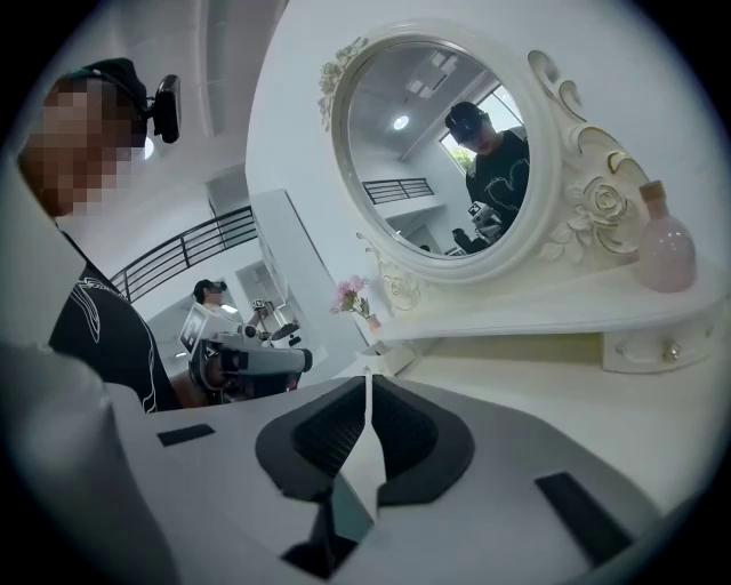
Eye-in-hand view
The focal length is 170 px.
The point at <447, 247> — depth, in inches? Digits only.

15.3

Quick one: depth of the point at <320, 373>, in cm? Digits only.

93.1

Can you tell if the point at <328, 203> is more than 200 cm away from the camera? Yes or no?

no

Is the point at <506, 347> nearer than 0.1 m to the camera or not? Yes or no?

no

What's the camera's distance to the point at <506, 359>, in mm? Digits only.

256

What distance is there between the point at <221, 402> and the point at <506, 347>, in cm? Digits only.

48.7

